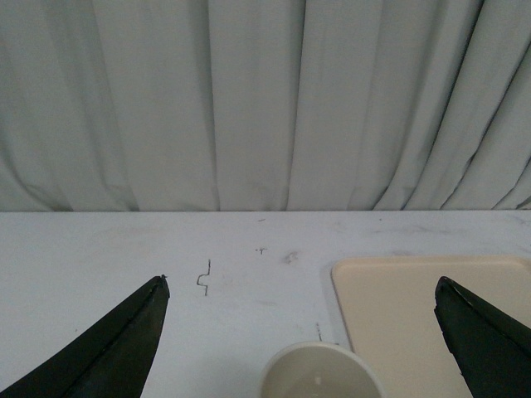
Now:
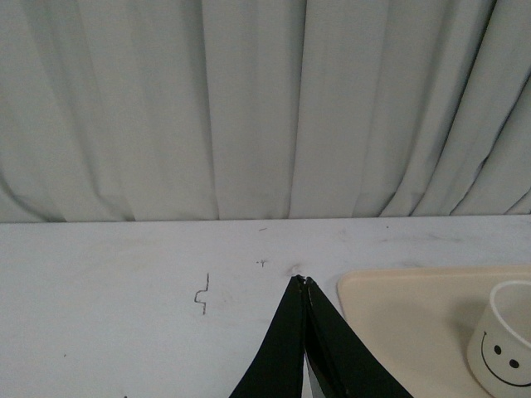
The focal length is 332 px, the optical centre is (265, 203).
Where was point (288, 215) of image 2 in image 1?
[286, 208]
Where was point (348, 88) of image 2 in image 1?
[344, 86]
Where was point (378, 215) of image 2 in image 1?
[372, 208]
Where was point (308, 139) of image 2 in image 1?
[305, 134]
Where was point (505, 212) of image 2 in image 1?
[493, 207]
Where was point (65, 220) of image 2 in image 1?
[72, 209]
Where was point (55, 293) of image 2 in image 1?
[65, 275]
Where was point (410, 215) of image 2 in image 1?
[402, 209]
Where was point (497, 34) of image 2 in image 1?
[482, 38]
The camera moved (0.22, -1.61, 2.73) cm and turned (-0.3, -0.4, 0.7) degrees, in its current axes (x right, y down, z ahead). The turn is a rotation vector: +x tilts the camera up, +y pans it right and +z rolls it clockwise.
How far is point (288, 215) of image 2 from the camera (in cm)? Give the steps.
In image 1: (286, 208)
Lens distortion: small
Without the rotation = (286, 208) rotated by (0.3, 0.4, -0.7) degrees = (288, 206)
Parallax in y = 206 − 215 = -9 px, too small to triangulate
Depth ≈ 56.8 cm
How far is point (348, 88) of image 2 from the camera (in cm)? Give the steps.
In image 1: (344, 86)
Lens distortion: small
Without the rotation = (344, 86) rotated by (0.3, 0.4, -0.7) degrees = (345, 83)
Parallax in y = 83 − 88 = -5 px, too small to triangulate
Depth ≈ 42.1 cm
